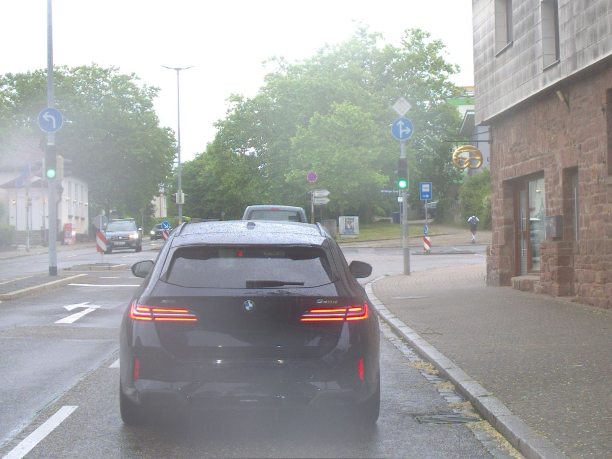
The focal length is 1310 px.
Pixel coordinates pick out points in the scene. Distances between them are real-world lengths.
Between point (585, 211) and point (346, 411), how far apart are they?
42.6ft

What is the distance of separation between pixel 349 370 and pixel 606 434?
1793 mm

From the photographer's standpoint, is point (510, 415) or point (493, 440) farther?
point (510, 415)

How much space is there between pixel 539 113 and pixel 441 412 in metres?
13.5

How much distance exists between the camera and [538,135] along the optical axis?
76.2ft

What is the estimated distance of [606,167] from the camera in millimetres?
19078

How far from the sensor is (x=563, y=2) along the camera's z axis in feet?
68.3

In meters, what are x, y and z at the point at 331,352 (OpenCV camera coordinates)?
(0.17, 0.81, 8.68)

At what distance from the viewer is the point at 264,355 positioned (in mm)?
8631

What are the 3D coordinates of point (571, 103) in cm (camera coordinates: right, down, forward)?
(423, -200, 2093)

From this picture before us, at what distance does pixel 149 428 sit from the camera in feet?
28.2

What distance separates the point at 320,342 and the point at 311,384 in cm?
28

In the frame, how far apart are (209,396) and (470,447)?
1.78 meters

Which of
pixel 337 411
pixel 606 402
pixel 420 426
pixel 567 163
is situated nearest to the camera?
pixel 337 411

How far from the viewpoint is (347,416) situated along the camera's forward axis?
8.59 meters

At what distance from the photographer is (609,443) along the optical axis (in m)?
8.48

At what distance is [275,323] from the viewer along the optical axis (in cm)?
865

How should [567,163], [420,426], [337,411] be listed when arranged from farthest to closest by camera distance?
1. [567,163]
2. [420,426]
3. [337,411]

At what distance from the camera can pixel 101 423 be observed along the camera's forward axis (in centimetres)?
993

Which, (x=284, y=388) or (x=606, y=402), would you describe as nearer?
(x=284, y=388)

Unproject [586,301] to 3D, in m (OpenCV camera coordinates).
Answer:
(4.23, 1.07, 19.78)

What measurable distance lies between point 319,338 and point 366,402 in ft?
1.71
